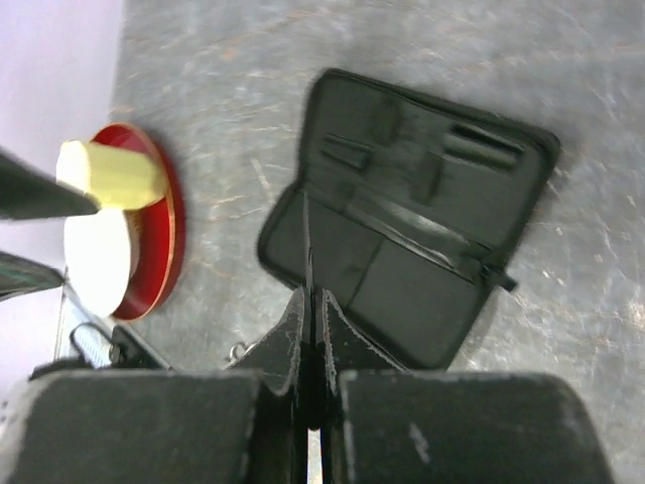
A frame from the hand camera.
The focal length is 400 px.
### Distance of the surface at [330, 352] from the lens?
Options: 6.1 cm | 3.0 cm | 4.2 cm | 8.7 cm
8.7 cm

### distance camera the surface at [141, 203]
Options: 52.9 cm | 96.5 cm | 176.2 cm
52.9 cm

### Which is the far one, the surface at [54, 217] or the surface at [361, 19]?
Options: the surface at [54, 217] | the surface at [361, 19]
the surface at [361, 19]

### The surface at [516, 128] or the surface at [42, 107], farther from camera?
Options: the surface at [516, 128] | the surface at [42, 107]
the surface at [42, 107]

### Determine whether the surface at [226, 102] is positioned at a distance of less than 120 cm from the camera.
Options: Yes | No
Yes

